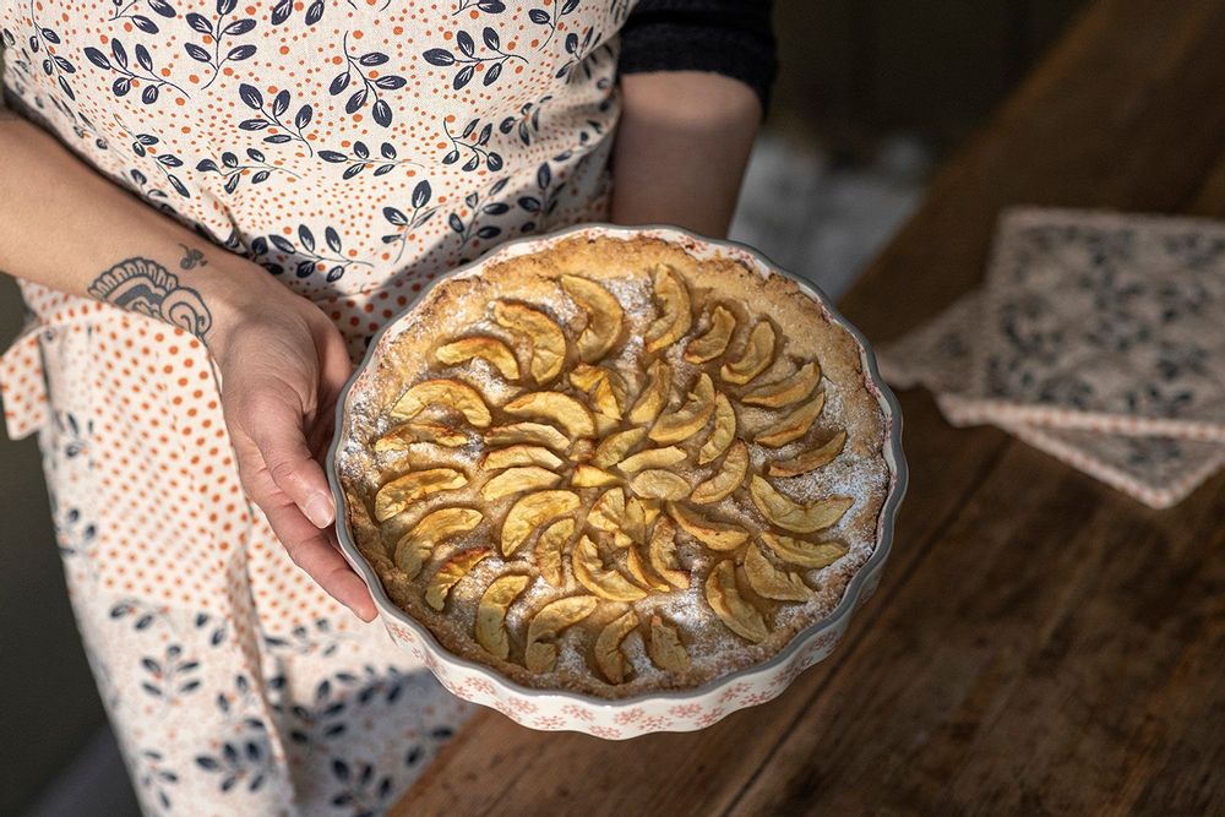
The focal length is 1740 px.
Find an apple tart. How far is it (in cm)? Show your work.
Position in the image: (616, 467)
Endpoints: (337, 467), (886, 467)
Size in pixels = 886 − 337 = 549 px
Physical size ≈ 27.0 cm
Distance = focal length × physical size ÷ size in pixels = 1740 × 27.0 ÷ 549 = 85.6 cm
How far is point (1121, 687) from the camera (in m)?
0.924
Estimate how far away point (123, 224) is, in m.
0.897
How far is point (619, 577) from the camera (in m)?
0.816
